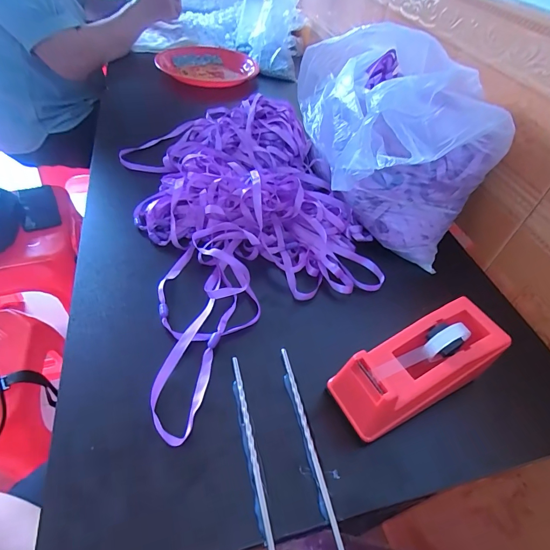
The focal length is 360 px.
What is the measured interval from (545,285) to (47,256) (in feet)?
3.019

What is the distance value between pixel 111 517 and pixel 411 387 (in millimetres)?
241

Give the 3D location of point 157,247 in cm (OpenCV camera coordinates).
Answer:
(-14.4, -3.4, 44.6)

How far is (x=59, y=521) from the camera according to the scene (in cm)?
25.1

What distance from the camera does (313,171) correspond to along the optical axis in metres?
0.544

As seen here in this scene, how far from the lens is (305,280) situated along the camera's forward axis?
0.439 meters

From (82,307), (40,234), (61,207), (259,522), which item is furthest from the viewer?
(61,207)

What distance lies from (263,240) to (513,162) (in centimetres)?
32.5

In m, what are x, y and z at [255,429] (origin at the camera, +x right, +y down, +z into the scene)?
(-0.017, 0.130, 0.304)

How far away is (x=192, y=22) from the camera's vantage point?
117.1cm

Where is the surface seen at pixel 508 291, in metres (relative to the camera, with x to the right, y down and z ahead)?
(0.307, 0.022, 0.477)

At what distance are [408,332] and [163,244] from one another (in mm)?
298

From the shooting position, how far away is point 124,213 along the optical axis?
0.476 meters

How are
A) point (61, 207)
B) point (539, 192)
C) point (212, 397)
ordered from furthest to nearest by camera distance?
point (61, 207)
point (539, 192)
point (212, 397)

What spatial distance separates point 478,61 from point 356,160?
26.0 centimetres

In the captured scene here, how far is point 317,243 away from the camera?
45.1 centimetres

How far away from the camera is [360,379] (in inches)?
11.36

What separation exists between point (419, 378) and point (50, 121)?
111.2 cm

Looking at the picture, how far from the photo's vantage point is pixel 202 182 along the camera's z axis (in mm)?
470

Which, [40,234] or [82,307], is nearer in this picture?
[82,307]

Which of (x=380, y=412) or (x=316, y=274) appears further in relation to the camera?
(x=316, y=274)

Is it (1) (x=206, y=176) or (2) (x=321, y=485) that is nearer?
(2) (x=321, y=485)

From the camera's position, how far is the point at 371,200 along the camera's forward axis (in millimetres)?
463
